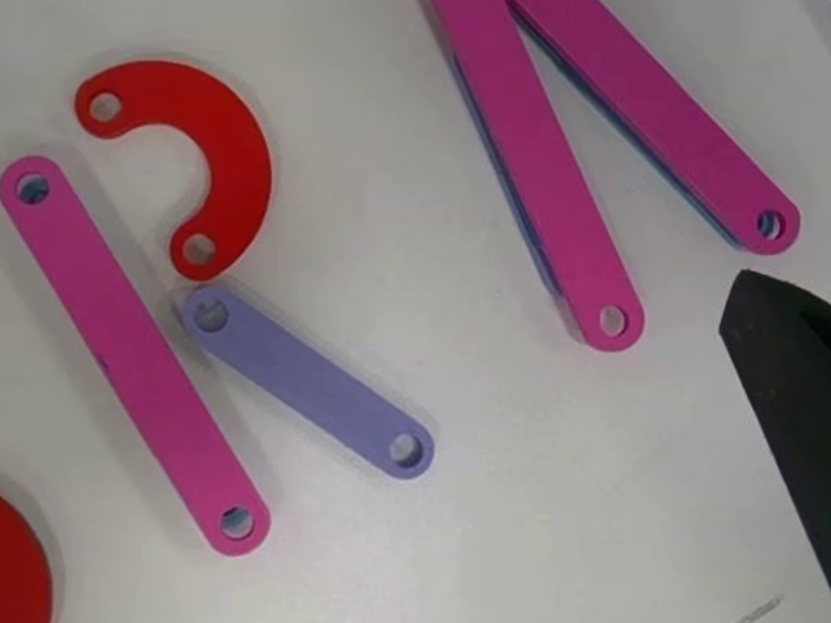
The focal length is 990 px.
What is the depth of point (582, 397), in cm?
30.8
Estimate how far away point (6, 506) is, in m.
0.285
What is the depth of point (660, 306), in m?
0.311
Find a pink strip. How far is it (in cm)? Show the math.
Position in the image: (95, 293)
Endpoints: (17, 162), (251, 550)
Apparent size = √((251 − 17)² + (550 − 162)²) = 453 px
Real size ≈ 13.1 cm
Distance from the camera = focal length × real size ÷ apparent size = 990 × 13.1 ÷ 453 = 28.6 cm
